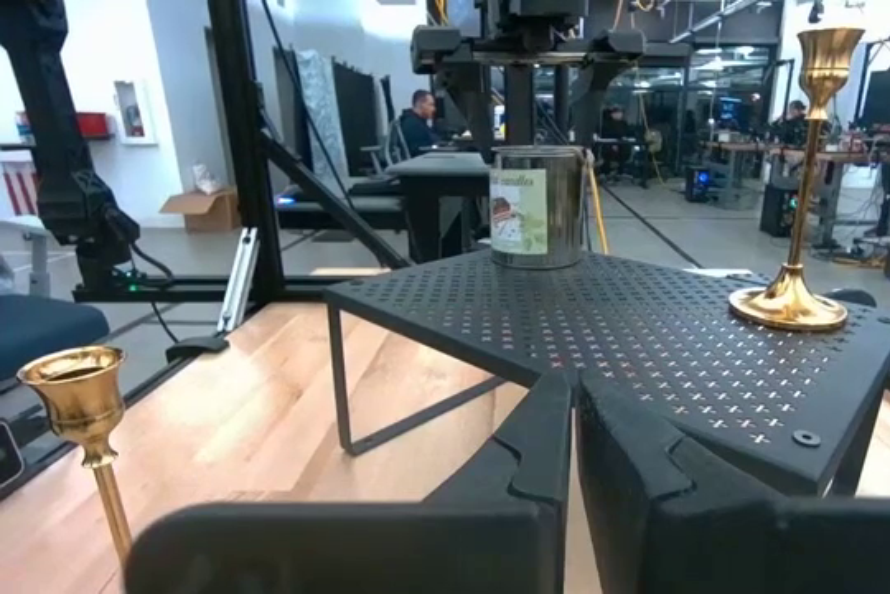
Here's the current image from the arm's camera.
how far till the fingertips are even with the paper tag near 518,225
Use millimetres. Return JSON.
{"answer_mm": 298}
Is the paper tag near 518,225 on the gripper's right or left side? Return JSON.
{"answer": "left"}
